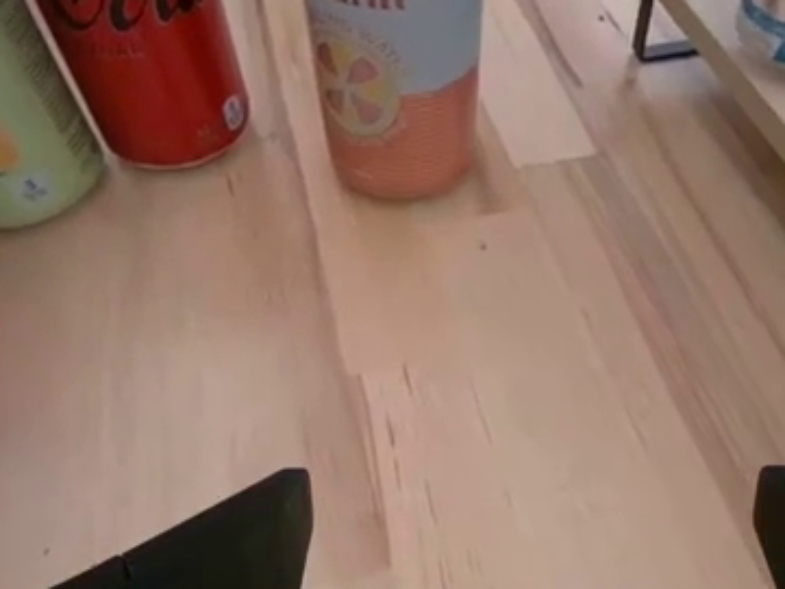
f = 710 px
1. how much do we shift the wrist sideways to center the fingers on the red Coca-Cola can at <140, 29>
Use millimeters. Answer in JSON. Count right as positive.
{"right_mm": -133}
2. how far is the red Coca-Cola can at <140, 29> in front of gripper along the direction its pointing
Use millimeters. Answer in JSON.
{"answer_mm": 186}
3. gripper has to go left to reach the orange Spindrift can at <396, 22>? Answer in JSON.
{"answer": true}
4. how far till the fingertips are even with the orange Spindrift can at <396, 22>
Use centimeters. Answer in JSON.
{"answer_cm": 16.7}
